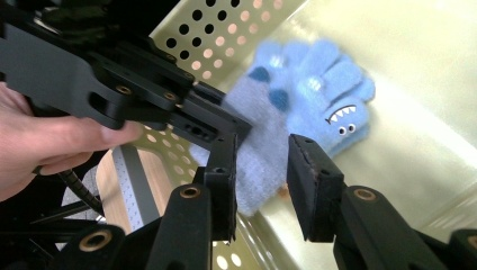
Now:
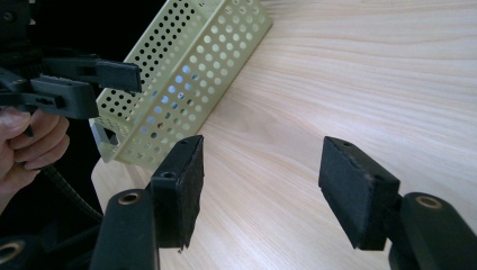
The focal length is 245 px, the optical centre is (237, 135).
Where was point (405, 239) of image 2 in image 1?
on the gripper
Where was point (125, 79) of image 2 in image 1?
moved
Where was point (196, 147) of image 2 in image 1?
on the gripper
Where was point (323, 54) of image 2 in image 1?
out of view
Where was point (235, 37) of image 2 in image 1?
out of view
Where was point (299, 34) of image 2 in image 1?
out of view
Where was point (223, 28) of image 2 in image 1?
out of view
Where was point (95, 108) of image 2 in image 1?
moved
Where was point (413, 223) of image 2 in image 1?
on the gripper
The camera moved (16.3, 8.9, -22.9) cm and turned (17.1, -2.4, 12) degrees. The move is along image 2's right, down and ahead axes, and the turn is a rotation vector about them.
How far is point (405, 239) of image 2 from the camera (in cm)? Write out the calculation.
Same point in image 1: it moves with the camera, so can't triangulate
Estimated depth ≈ 5.8 cm
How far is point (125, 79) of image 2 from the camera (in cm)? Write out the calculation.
Same point in image 1: it moved, so can't triangulate
Estimated depth ≈ 20.5 cm
